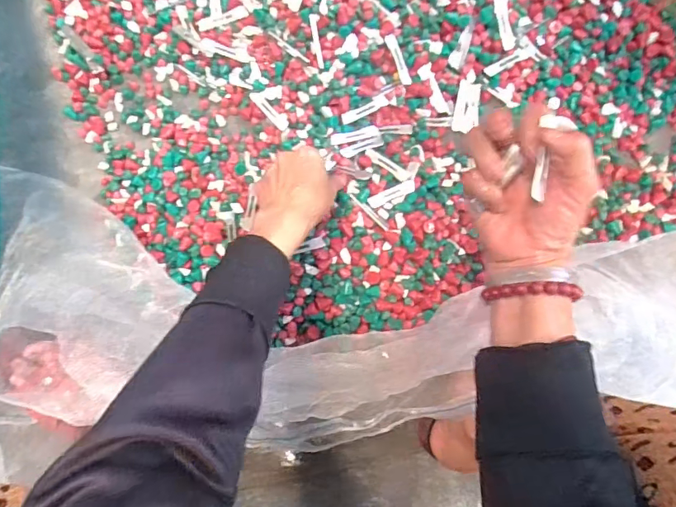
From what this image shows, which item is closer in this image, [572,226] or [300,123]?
[572,226]

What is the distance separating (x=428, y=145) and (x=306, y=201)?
219 millimetres

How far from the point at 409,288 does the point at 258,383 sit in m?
0.24

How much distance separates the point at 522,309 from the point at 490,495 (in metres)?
0.12

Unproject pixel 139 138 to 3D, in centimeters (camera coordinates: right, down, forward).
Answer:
(-23.4, -13.6, 54.4)

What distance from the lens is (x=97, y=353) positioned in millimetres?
373

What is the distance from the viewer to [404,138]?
0.55m

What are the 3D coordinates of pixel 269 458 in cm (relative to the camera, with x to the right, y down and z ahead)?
(-7.9, 23.7, 53.5)

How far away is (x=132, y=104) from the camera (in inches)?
21.67

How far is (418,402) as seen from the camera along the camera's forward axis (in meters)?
0.50

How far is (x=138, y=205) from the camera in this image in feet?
1.76

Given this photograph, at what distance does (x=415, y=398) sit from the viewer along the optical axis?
500mm

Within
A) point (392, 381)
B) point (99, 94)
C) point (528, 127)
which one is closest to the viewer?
point (528, 127)

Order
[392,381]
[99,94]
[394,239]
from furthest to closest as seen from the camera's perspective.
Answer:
[99,94], [394,239], [392,381]

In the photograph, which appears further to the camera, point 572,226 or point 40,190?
point 40,190

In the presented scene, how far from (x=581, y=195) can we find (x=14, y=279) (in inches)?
18.50

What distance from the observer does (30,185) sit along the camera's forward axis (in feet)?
1.66

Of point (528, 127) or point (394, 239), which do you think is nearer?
point (528, 127)

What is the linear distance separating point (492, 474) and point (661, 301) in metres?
0.28

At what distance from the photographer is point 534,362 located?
0.969ft

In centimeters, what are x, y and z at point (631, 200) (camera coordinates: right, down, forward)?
(34.3, -6.2, 54.2)

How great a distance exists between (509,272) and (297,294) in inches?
9.02

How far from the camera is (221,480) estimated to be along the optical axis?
0.26m
